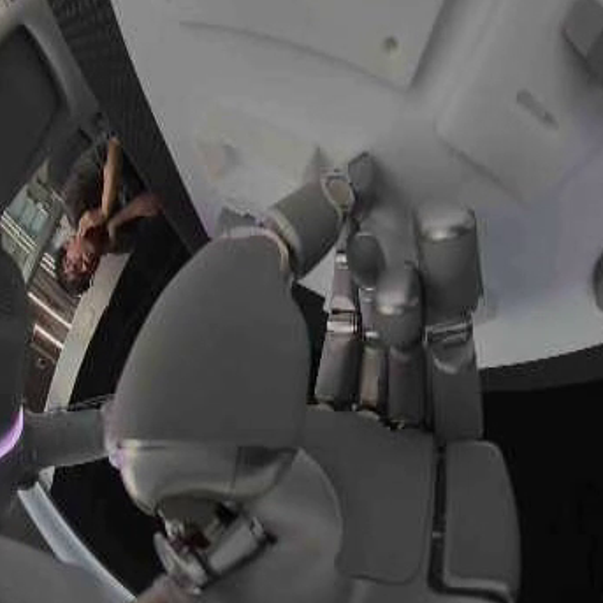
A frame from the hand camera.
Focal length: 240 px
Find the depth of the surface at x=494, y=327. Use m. Estimated at 0.17 meters.
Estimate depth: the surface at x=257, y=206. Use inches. Around 7 inches.
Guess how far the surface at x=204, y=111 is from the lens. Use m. The camera is 0.12 meters from the surface at x=204, y=111.
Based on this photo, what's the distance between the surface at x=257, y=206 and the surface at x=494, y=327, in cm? Straight line: 21 centimeters.
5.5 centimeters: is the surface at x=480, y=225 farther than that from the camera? Yes
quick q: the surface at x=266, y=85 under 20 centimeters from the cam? Yes
